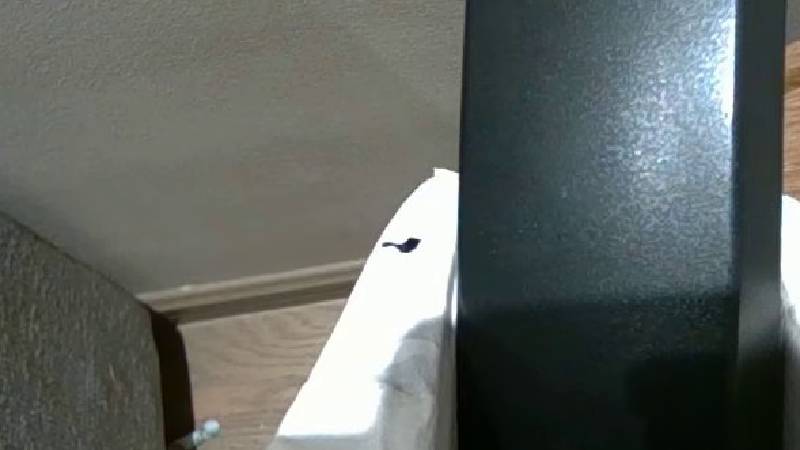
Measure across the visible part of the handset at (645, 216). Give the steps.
Physical size ≈ 3.3 cm
Opposite edges: (462, 200), (779, 228)
Size in the image = √((779 − 462)² + (228 − 200)²) = 318 px
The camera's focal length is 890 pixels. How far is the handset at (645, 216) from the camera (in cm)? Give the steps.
Depth = focal length × physical size ÷ size in the image = 890 × 3.3 ÷ 318 = 9.2 cm
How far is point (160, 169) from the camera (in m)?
0.60
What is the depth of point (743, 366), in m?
0.09
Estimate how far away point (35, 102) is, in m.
0.49
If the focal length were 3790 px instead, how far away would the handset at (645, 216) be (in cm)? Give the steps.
Depth = focal length × physical size ÷ size in the image = 3790 × 3.3 ÷ 318 = 39.3 cm
